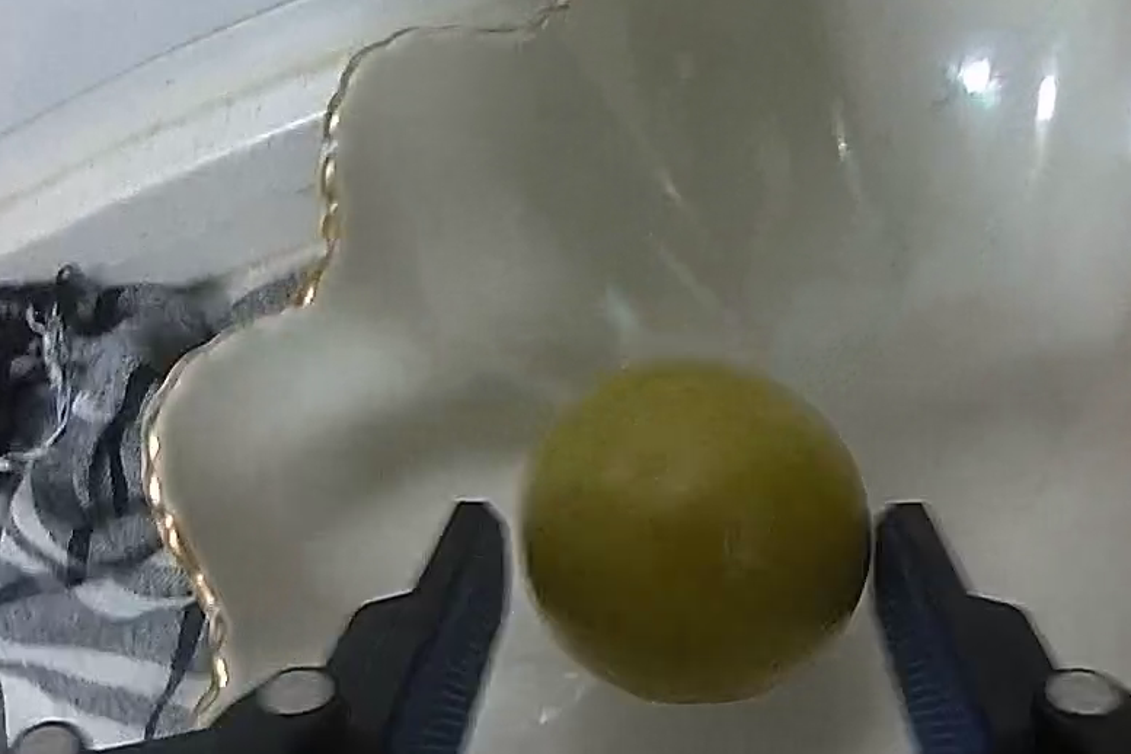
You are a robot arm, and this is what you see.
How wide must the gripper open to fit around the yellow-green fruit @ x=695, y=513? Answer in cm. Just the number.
4.1

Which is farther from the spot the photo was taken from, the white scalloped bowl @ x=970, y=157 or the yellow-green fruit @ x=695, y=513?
white scalloped bowl

